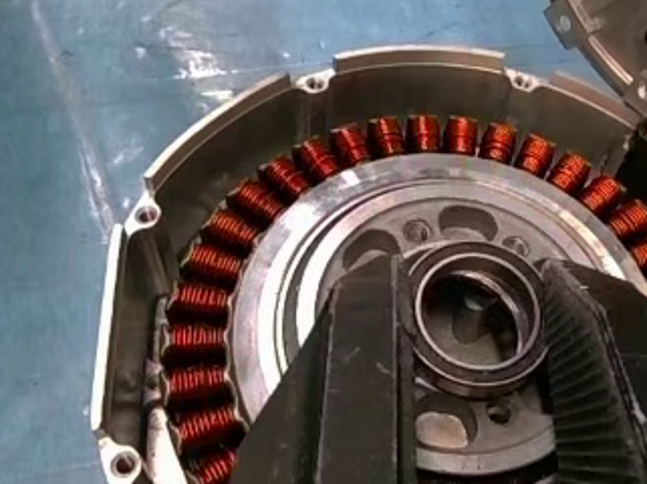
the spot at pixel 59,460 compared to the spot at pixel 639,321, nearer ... The spot at pixel 639,321
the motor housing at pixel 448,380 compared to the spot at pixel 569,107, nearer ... The motor housing at pixel 448,380
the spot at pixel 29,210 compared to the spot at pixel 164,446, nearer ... The spot at pixel 164,446
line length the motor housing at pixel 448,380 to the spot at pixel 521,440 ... 1.1 centimeters
